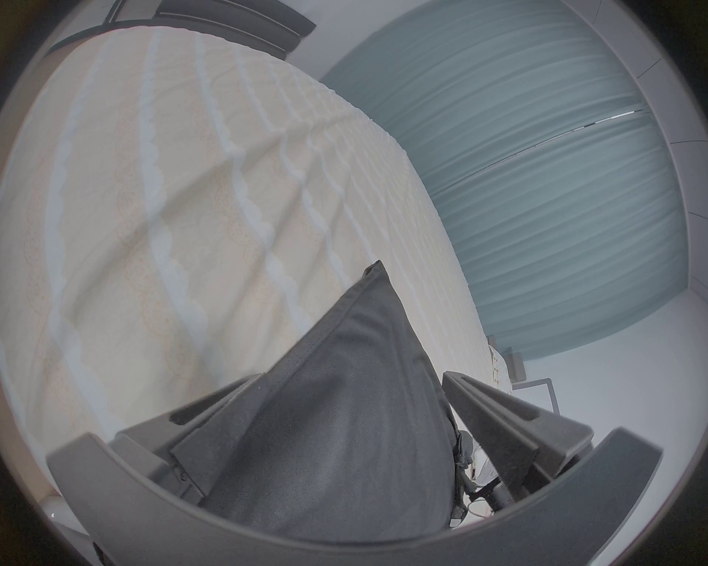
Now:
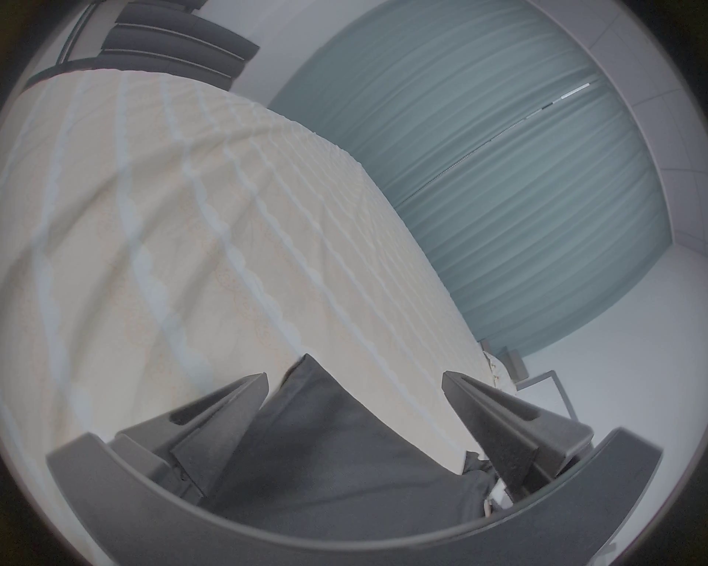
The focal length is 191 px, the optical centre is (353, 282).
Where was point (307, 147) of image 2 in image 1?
[368, 135]
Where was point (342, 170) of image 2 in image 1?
[392, 158]
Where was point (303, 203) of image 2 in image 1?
[373, 183]
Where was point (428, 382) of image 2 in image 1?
[444, 333]
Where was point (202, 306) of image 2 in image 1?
[337, 230]
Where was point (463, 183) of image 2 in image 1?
[496, 185]
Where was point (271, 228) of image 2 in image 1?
[360, 196]
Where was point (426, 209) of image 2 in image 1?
[457, 204]
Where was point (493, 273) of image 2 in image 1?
[510, 274]
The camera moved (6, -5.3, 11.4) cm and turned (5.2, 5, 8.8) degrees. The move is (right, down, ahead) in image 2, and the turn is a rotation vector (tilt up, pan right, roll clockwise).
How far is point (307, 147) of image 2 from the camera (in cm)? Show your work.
Same point in image 1: (368, 135)
Lens distortion: too large to triangulate
Depth ≈ 46.3 cm
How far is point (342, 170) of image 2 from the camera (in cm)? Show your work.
Same point in image 1: (392, 158)
Lens distortion: too large to triangulate
Depth ≈ 61.2 cm
